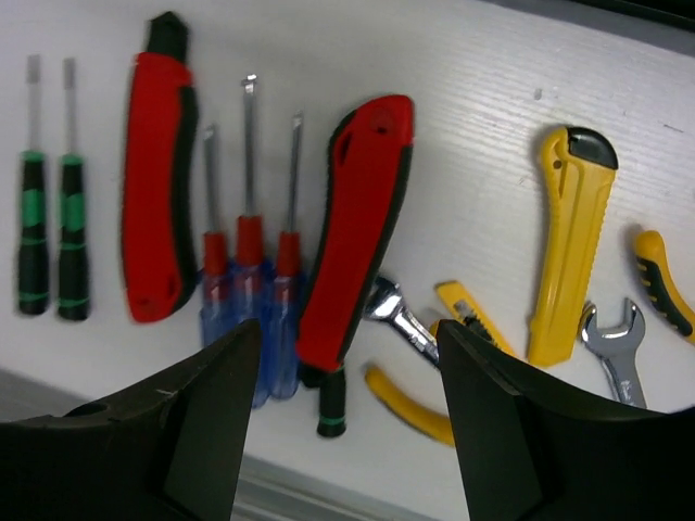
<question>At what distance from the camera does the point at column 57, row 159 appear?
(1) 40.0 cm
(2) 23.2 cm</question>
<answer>(2) 23.2 cm</answer>
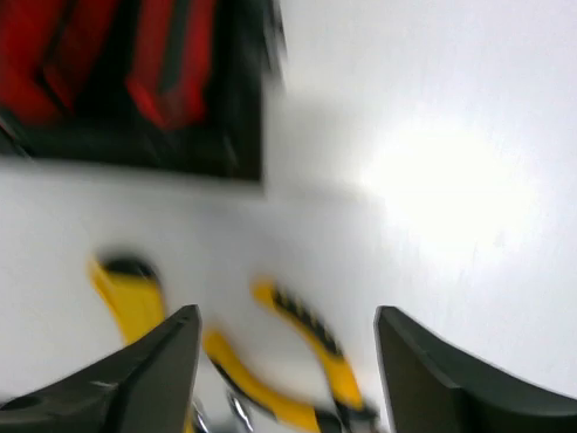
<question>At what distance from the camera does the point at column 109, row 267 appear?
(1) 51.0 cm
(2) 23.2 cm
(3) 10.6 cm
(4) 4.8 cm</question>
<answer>(2) 23.2 cm</answer>
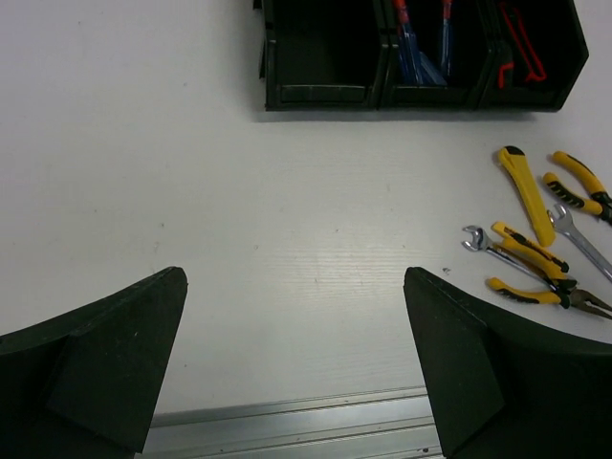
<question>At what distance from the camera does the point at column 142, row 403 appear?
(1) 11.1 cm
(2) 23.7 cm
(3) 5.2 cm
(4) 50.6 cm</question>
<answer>(1) 11.1 cm</answer>
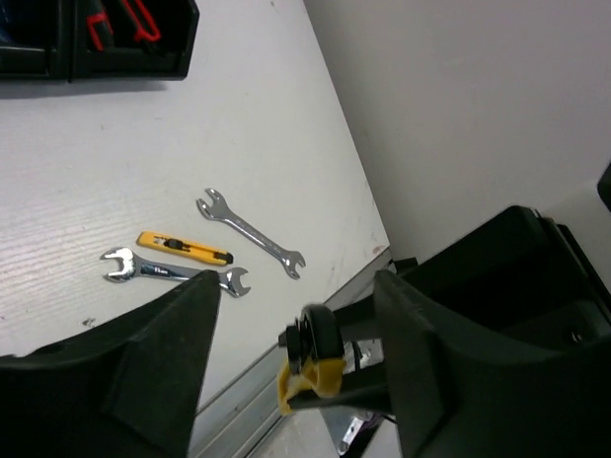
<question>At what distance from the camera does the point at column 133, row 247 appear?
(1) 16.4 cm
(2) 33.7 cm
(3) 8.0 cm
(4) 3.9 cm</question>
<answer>(2) 33.7 cm</answer>
